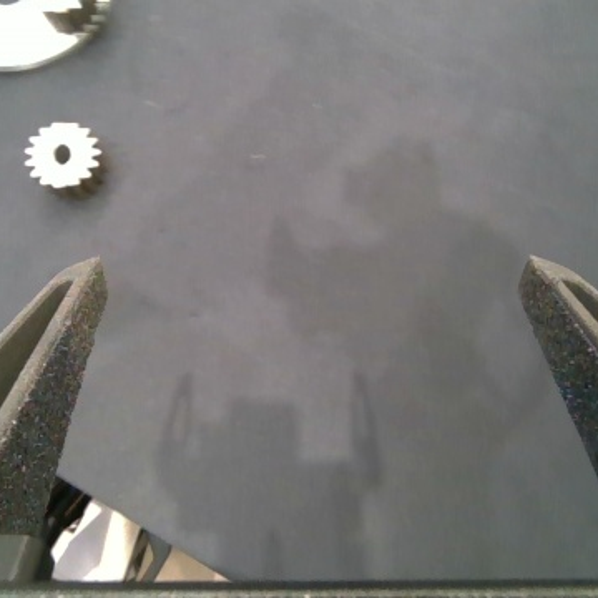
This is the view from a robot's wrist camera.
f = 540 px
**Question:** Please work out how wide the smaller gear at pixel (65, 151) is.
**Answer:** 4.1 cm.

